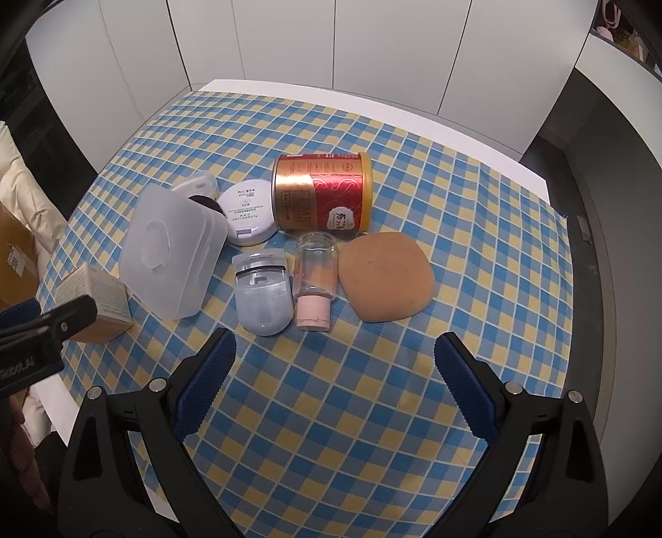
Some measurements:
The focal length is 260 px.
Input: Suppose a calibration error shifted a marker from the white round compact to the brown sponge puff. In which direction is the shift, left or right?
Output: right
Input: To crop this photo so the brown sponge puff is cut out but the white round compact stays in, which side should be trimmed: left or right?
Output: right
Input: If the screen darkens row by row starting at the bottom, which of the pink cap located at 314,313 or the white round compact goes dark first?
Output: the pink cap
